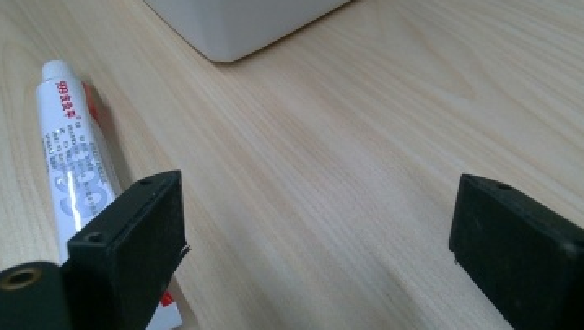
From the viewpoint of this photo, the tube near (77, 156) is 0.130 m away.
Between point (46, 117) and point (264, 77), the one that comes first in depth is point (46, 117).
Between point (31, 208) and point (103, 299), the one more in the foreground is point (103, 299).
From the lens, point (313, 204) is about 0.141 m away.
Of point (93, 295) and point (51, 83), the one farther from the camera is point (51, 83).
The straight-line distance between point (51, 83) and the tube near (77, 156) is 0.043 m.
